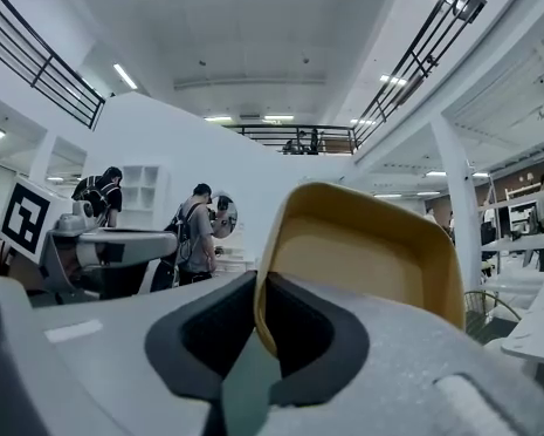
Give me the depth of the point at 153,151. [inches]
86.9 in
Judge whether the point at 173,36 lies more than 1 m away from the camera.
Yep
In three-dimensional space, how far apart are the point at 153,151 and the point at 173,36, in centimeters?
384.4 cm
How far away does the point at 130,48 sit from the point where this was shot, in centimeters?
245.4 cm
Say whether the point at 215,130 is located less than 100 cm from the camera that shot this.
Nope
